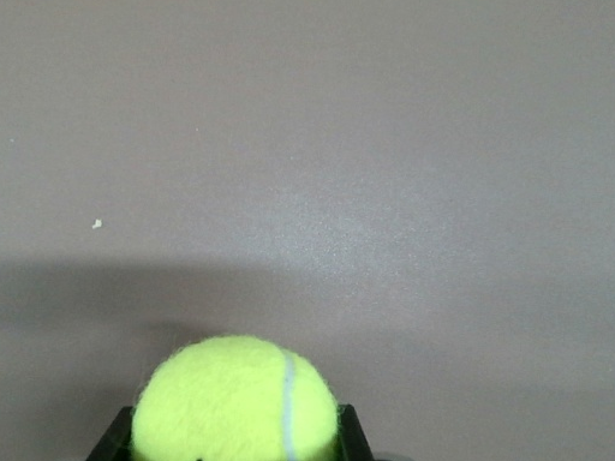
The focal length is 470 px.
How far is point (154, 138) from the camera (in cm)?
22.5
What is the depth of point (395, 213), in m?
0.229
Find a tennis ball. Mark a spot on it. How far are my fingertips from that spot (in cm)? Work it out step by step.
Where the fingertips would meet: at (237, 426), depth ≈ 16.4 cm
Tennis ball: at (234, 420), depth ≈ 12.5 cm
Forward = object depth - fingertip depth = 12.5 - 16.4 = -3.9 cm
Right of the fingertips ≈ 0.2 cm
Down from the fingertips ≈ -1.6 cm
Distance = sqrt(forward^2 + right^2 + down^2) = sqrt((-3.9)^2 + 0.2^2 + (-1.6)^2) = 4.2 cm
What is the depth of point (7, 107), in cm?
22.3
